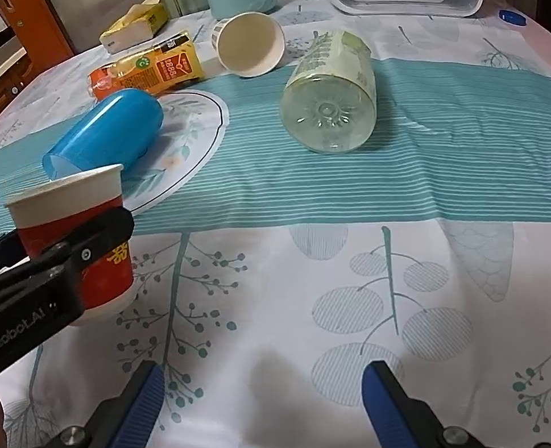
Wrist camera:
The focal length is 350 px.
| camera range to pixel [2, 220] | 302 mm |
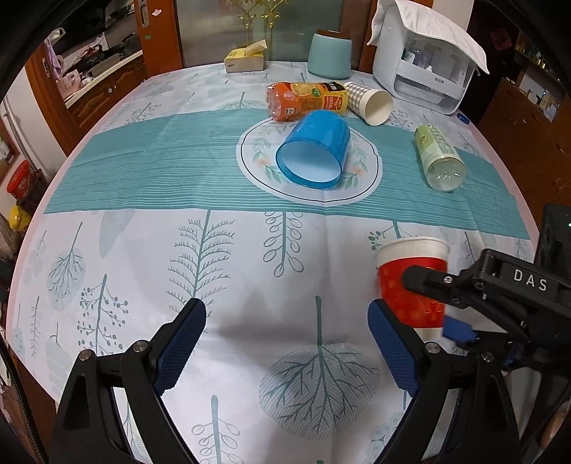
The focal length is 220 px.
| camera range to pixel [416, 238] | 143 mm |
